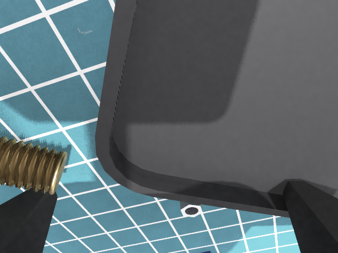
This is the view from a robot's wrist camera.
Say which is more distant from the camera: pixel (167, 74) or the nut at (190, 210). nut at (190, 210)
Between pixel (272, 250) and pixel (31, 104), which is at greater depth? pixel (272, 250)
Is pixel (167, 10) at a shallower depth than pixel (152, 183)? Yes
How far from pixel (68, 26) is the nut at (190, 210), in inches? 4
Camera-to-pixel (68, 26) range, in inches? 3
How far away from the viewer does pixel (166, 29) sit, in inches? 3
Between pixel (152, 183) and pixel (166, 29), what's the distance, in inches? 2
